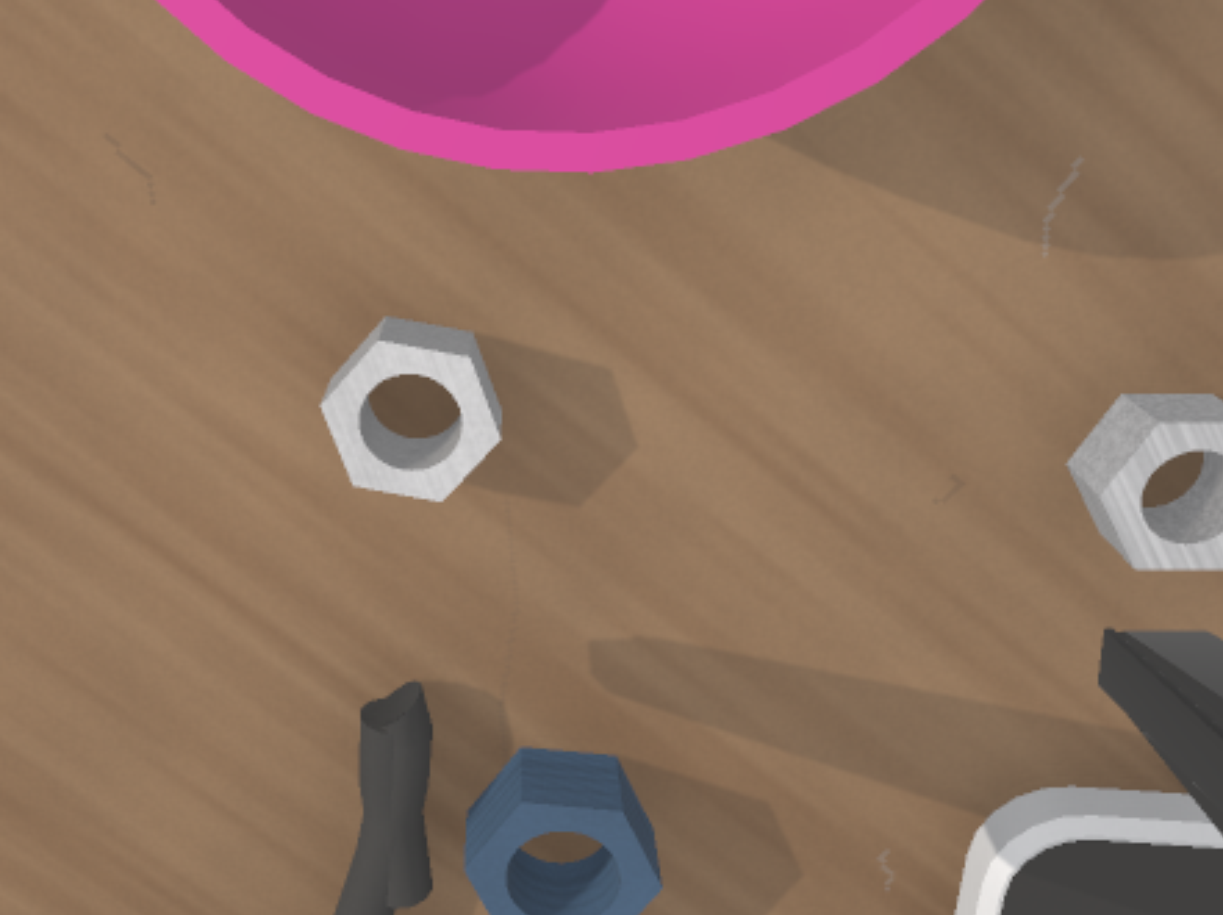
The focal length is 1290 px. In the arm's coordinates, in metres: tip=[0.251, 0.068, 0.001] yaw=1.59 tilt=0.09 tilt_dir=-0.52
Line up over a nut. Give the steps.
Nut: pixel (400, 453)
Going straight down, the gripper lands at: (474, 468)
Gap right in the image: about -0.007 m
Gap up in the image: about 0.004 m
Image right, in the arm's axes = (cos(yaw), sin(yaw)) = (cos(1.59), sin(1.59)) = (-0.019, 1.000)
Image up, in the arm's axes = (-sin(yaw), cos(yaw)) = (-1.000, -0.019)
Move = gap right * image right + gap up * image up = -0.007 * (-0.019, 1.000) + 0.004 * (-1.000, -0.019) = (-0.004, -0.007) m
Target = tip + move = (0.251, 0.068) + (-0.004, -0.007) = (0.247, 0.061) m
Length of the move = sqrt((-0.004)^2 + (-0.007)^2) = 0.008 m
Lined up before the move (within 0.02 m)? 0.008 < 0.02, so yes
